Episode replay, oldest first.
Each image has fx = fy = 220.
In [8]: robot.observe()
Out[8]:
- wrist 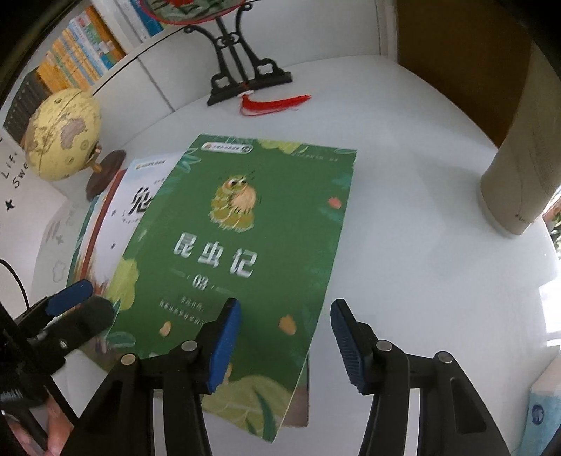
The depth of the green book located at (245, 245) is fourteen centimetres.
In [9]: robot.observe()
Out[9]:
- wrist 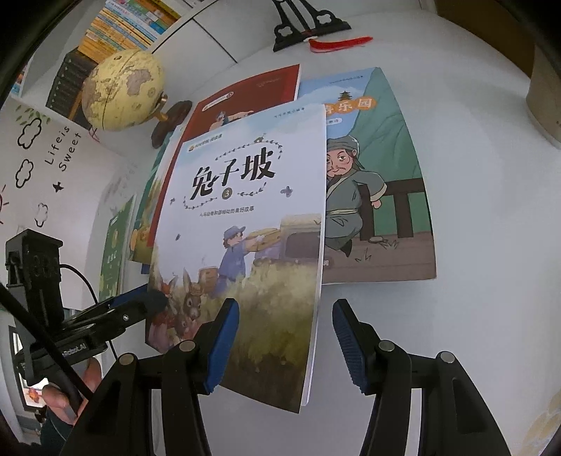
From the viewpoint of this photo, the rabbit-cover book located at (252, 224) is fourteen centimetres away.
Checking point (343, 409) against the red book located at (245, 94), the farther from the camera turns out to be the red book located at (245, 94).
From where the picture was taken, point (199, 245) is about sixteen centimetres away.
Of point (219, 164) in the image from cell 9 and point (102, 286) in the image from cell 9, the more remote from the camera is point (102, 286) in the image from cell 9.
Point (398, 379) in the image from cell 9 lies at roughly five centimetres from the camera.
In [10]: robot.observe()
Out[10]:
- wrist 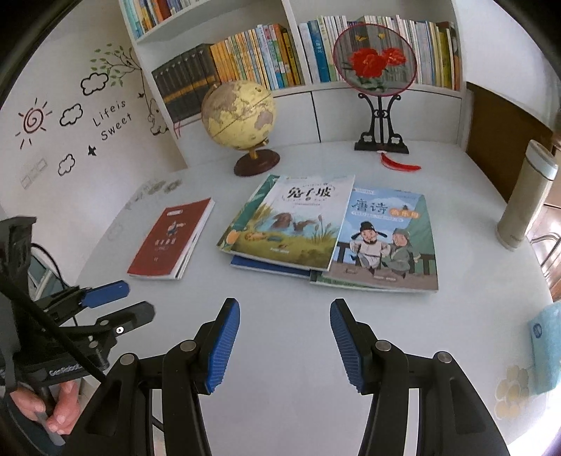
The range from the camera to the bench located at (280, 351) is twenty-five centimetres.
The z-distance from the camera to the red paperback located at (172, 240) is forty-three centimetres.
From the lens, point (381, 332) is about twenty-four centimetres away.
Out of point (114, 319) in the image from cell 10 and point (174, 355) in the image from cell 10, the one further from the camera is point (114, 319) in the image from cell 10.
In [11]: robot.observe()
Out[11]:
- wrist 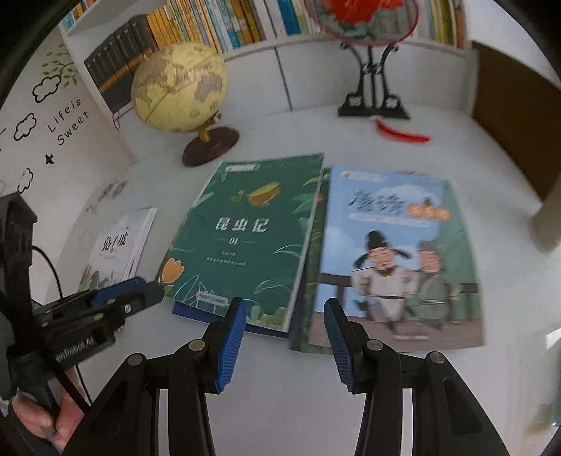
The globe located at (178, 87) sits twenty-three centimetres from the camera.
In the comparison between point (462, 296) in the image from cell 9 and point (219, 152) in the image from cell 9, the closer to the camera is point (462, 296) in the image from cell 9.
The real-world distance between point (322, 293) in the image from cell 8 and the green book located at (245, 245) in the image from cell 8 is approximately six centimetres.
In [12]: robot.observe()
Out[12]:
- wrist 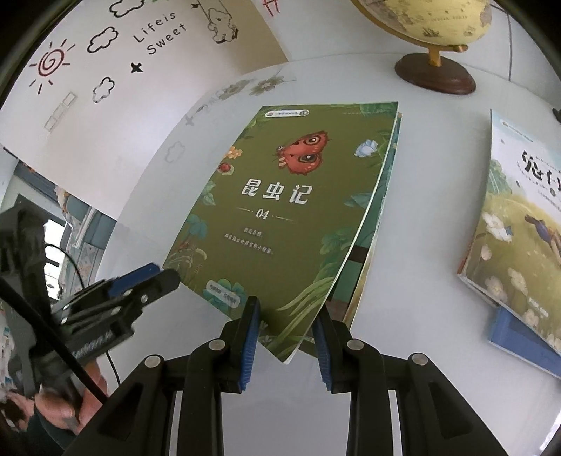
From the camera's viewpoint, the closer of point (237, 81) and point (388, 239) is point (388, 239).
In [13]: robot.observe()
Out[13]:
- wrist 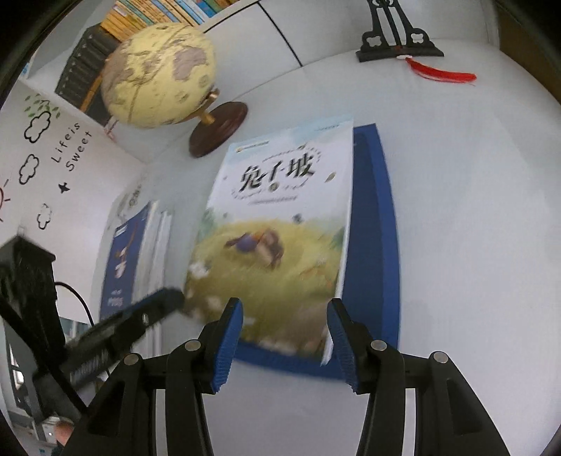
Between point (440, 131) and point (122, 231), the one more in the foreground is point (440, 131).
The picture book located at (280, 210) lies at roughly nineteen centimetres from the camera.
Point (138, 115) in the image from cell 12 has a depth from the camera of ninety-one centimetres.
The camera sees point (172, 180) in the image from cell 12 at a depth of thirty-four centimetres.
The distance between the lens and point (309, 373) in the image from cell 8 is twelve centimetres.
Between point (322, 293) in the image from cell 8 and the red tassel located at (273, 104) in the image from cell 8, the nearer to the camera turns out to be point (322, 293) in the image from cell 8.
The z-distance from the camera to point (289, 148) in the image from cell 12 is seventeen centimetres.
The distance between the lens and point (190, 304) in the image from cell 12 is twenty-one centimetres.
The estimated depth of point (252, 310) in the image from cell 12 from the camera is ten centimetres.
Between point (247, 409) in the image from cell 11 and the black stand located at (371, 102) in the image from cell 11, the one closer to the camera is point (247, 409) in the image from cell 11.
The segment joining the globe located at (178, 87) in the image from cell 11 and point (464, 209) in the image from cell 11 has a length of forty-four centimetres.
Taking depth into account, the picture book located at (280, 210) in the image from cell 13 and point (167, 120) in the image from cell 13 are twenty-three centimetres apart.
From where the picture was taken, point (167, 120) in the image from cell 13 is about twenty-four centimetres away.
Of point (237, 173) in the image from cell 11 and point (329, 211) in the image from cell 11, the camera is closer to point (329, 211) in the image from cell 11.
